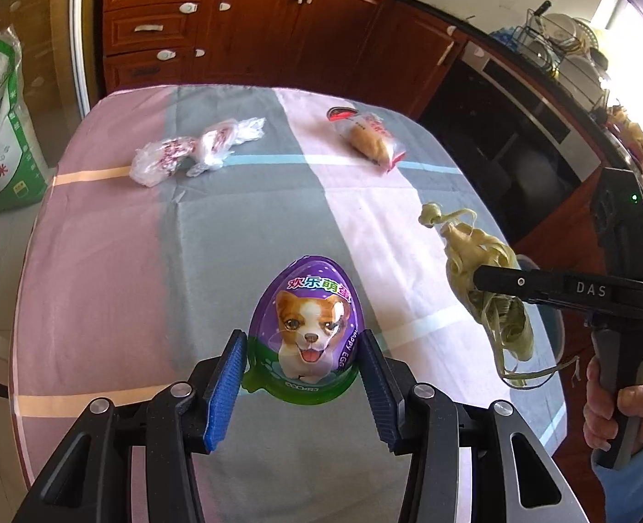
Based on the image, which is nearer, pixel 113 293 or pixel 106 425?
pixel 106 425

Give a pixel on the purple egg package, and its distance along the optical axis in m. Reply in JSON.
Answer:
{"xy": [306, 323], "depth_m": 0.101}

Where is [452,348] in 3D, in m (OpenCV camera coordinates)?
(0.124, 0.081, 0.235)

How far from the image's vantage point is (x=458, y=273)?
0.189m

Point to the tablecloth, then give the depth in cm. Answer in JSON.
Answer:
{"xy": [125, 268], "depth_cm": 17.2}

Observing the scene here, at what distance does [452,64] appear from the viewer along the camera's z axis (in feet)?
2.461

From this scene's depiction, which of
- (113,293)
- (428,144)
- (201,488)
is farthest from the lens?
(428,144)

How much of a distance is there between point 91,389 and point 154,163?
0.186 m

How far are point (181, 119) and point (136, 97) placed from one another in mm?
103

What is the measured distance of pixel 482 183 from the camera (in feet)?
2.556

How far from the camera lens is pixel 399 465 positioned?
16.4 centimetres

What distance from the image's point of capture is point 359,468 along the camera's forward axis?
0.513ft

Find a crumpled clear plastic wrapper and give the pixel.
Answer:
(192, 149)

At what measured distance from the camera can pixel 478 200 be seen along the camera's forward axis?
1.315 feet

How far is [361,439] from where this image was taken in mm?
169

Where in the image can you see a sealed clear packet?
[368, 137]

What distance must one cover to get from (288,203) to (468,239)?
15.9 cm

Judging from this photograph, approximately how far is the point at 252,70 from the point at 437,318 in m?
1.311

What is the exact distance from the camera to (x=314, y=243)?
0.243 metres

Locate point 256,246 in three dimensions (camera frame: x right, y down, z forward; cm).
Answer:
(-5.2, -1.2, 22.1)

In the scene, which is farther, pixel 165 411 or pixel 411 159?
pixel 411 159
